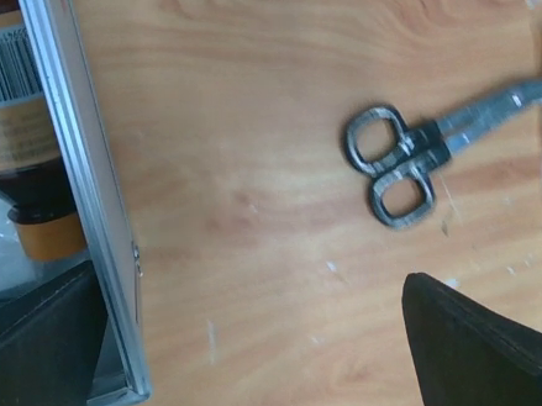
> The spot at pixel (475,294) — depth?
29.5 cm.
> Next, the distance between the spot at pixel (509,281) and the spot at pixel (536,162).
6.8 cm.
> Is the spot at pixel (282,24) in excess of 10 cm from the lens?
Yes.
> How far away from the viewer does the spot at pixel (536,162) sit?
29.0 cm.
> i need the depth for the spot at pixel (429,38)
26.3 cm.
